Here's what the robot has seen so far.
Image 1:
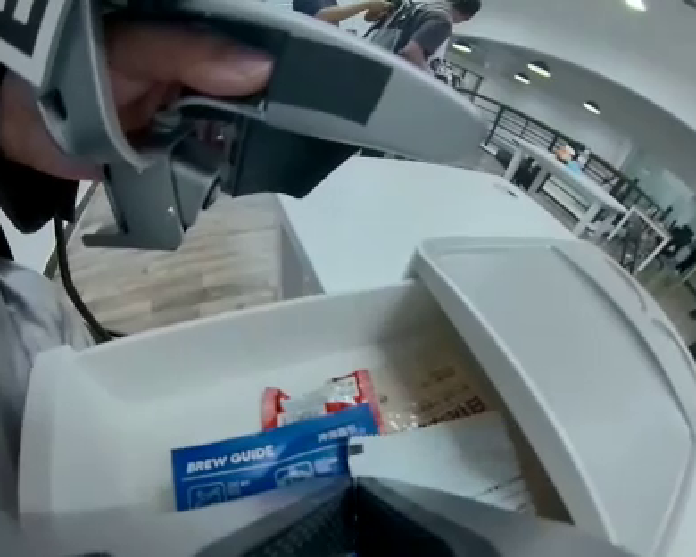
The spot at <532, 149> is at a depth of 1.799 m.
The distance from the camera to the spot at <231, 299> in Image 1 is 1.213 m.
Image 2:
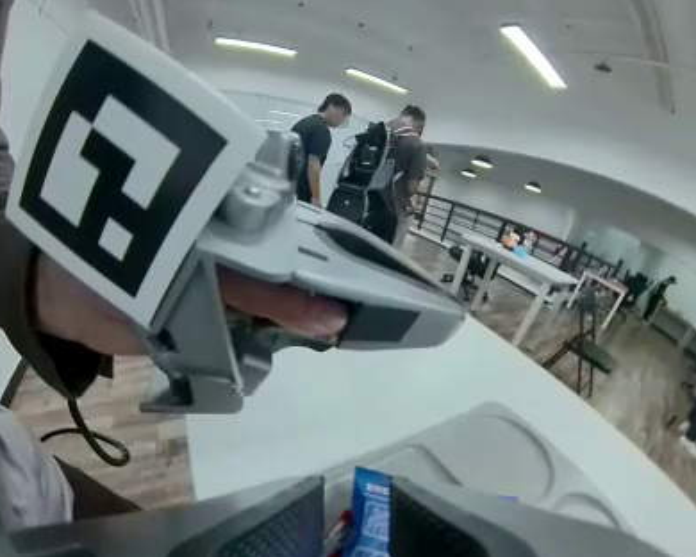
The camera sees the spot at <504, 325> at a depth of 2.626 m.
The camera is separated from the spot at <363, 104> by 5.425 m.
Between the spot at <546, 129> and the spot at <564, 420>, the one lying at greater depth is the spot at <546, 129>.
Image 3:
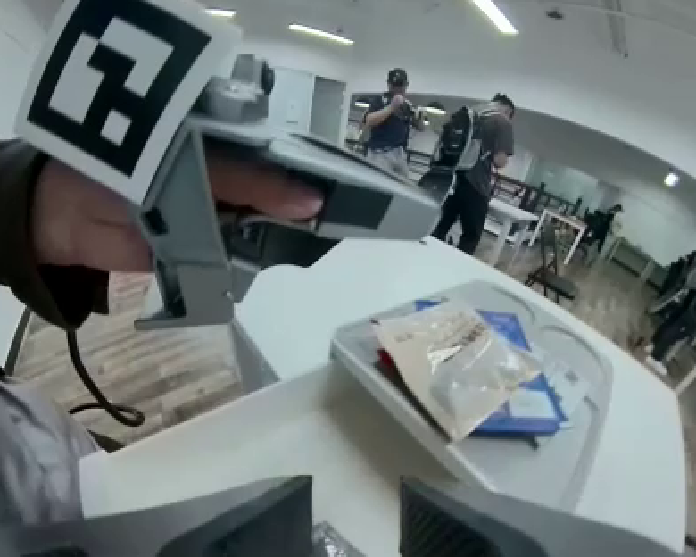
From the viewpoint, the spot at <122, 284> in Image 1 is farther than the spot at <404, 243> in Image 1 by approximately 0.862 m.
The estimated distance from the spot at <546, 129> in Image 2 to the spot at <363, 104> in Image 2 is 3.506 m.
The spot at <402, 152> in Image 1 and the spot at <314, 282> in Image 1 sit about 0.172 m from each other.
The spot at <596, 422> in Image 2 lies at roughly 0.324 m from the camera.
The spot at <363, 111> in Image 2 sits 5.496 m from the camera.
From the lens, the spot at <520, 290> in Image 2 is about 4.074 m away.
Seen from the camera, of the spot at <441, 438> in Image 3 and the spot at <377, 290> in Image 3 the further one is the spot at <377, 290> in Image 3.
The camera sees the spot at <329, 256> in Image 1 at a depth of 0.271 m.
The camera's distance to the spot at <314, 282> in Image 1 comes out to 0.250 m.
